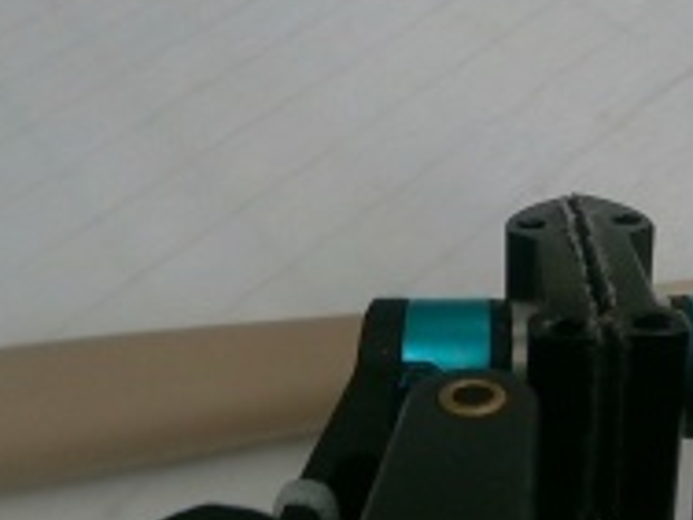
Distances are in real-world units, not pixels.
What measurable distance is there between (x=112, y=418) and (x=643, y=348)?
8.8 cm

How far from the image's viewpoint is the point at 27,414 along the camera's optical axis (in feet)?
0.466

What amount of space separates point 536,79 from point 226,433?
0.103 metres

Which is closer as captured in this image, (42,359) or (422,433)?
(422,433)

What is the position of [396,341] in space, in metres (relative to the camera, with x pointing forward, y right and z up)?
(0.081, 0.005, -0.008)

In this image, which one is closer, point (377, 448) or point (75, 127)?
point (377, 448)

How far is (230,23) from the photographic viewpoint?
0.687ft

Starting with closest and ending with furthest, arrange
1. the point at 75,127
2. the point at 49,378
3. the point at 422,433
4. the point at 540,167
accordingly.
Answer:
1. the point at 422,433
2. the point at 49,378
3. the point at 540,167
4. the point at 75,127

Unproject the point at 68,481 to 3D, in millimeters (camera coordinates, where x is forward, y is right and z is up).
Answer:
(143, -45, -36)

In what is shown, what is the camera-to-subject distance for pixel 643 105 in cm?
16.5

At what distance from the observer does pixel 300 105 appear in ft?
0.614

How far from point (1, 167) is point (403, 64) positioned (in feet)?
0.307

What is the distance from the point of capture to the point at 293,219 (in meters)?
0.168

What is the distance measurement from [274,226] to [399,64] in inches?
2.02

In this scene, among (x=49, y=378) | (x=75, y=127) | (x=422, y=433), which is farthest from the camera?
(x=75, y=127)

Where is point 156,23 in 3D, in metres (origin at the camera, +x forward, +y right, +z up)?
(0.216, -0.047, 0.061)

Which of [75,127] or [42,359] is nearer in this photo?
[42,359]

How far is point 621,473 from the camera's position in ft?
0.239

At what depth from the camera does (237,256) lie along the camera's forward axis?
16.6cm

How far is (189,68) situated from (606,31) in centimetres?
10.1

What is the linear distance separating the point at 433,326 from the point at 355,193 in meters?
0.090

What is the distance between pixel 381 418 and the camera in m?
0.075

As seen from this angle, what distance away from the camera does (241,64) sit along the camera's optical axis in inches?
7.84
